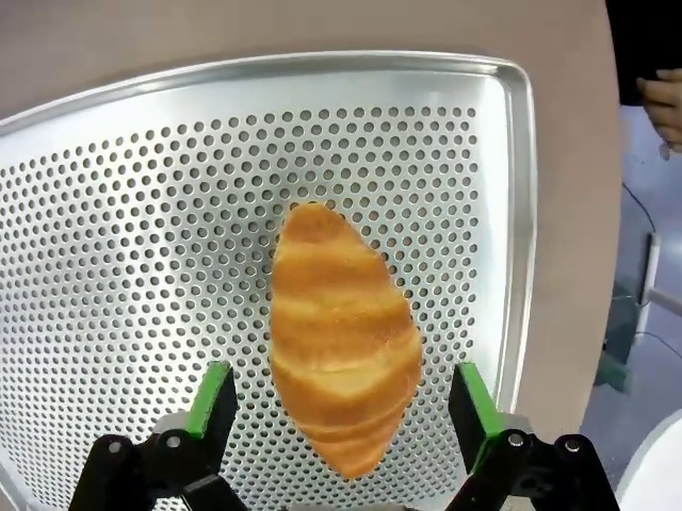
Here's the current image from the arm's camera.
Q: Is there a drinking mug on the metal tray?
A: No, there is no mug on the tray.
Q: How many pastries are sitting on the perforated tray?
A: Just one
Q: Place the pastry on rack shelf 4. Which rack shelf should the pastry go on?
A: Shelf 4
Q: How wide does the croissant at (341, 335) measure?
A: 6.5 cm
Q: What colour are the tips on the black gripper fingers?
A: Green
